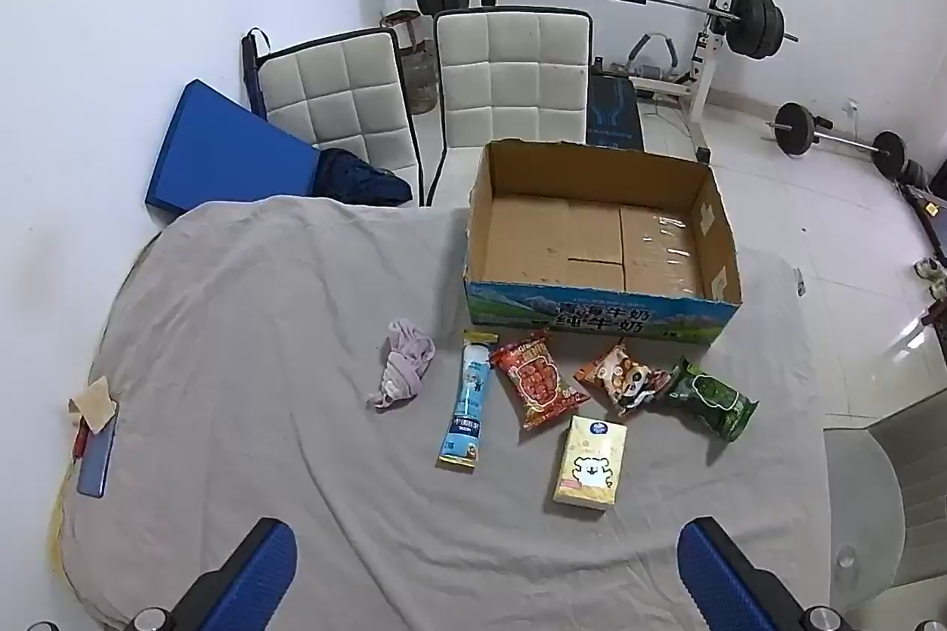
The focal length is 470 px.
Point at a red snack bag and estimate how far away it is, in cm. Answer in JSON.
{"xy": [533, 381], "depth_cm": 54.4}
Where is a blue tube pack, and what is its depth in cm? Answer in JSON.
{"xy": [465, 403], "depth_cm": 54.4}
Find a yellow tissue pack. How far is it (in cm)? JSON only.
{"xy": [588, 465], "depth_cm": 47.9}
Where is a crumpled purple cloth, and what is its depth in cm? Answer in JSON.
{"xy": [402, 363], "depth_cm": 54.8}
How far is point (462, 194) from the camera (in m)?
1.127
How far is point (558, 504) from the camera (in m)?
0.502
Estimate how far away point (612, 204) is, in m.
0.672
